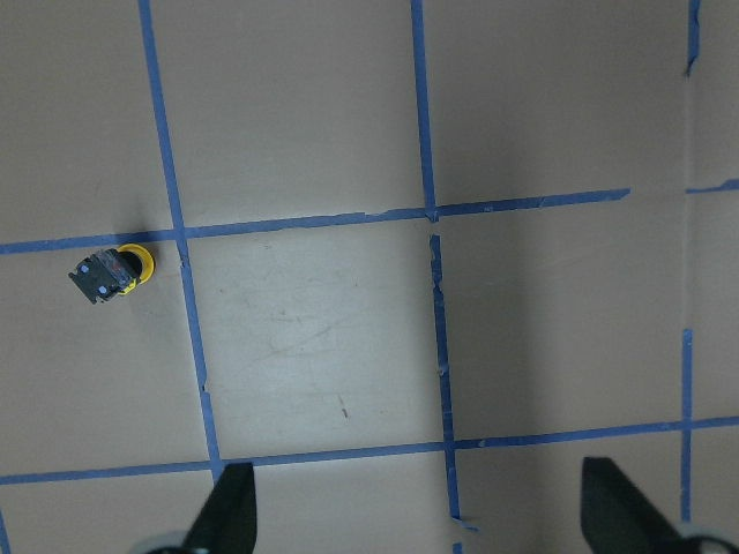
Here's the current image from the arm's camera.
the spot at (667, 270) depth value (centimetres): 51.4
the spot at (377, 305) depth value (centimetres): 52.1
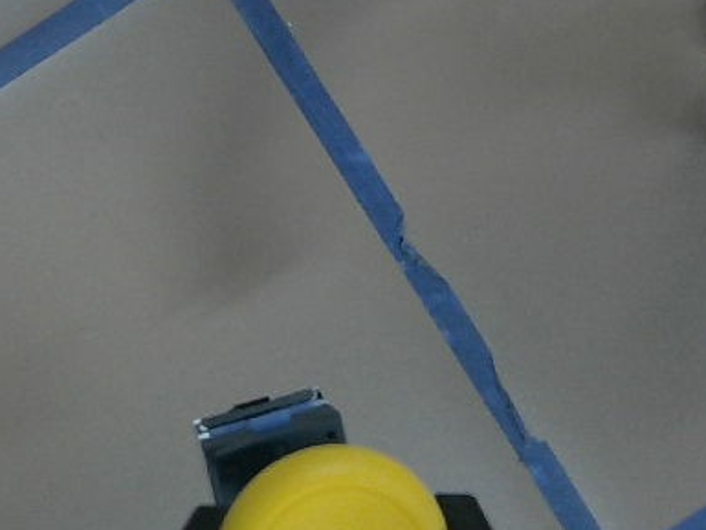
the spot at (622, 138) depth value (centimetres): 27.1
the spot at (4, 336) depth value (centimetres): 25.7
